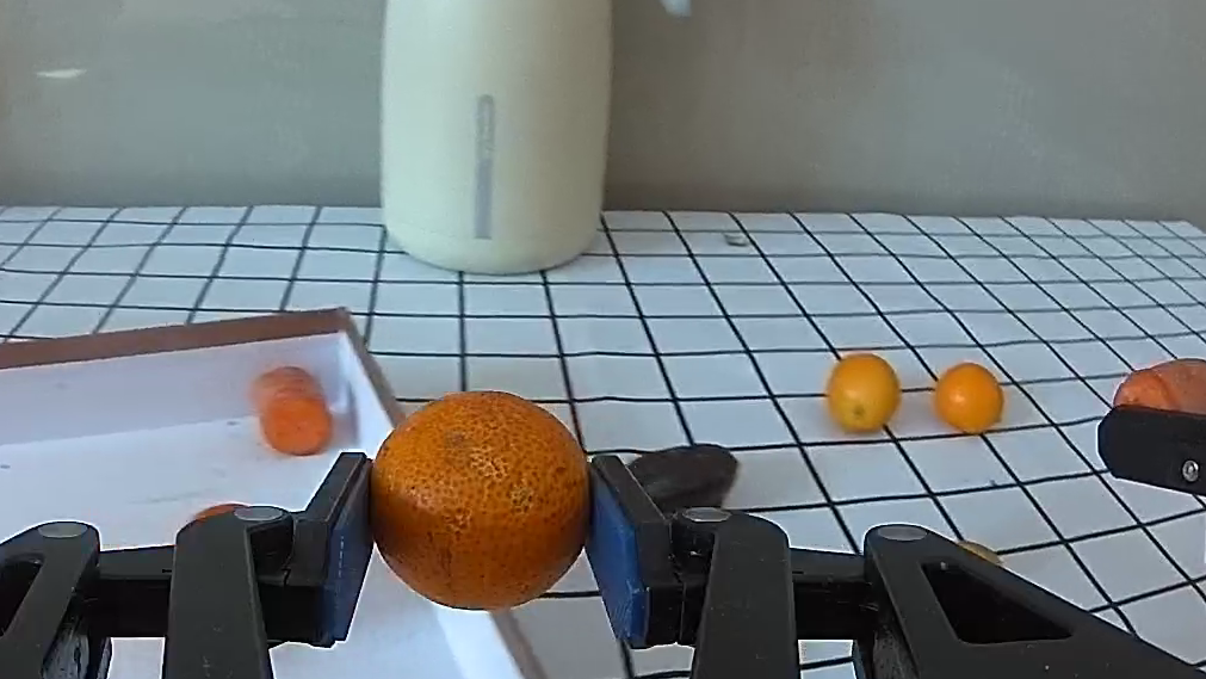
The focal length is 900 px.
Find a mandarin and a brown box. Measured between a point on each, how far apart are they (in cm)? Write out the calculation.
Mandarin: at (480, 500), depth ≈ 12.9 cm
Brown box: at (30, 353), depth ≈ 32.5 cm
Offset in the image plane ≈ 18.1 cm
Depth offset = 32.5 - 12.9 = 19.6 cm
Total distance = sqrt(offset in the image plane^2 + depth offset^2) = sqrt(18.1^2 + 19.6^2) = 26.7 cm
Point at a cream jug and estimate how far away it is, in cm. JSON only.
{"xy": [498, 35], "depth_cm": 45.3}
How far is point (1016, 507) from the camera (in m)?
0.312
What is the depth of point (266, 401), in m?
0.341
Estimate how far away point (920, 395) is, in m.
0.394
